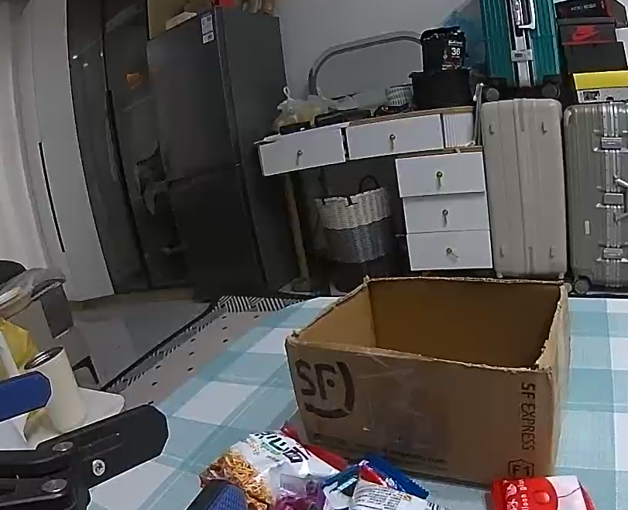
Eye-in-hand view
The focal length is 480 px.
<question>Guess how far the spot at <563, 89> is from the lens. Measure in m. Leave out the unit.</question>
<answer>1.740</answer>
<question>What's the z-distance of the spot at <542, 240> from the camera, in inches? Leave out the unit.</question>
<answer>71.9</answer>
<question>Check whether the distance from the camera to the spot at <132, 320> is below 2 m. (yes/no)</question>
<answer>no</answer>
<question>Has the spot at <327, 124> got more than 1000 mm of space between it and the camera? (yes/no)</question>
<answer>yes</answer>
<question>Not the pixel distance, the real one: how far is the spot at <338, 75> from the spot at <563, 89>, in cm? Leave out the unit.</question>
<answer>126.9</answer>
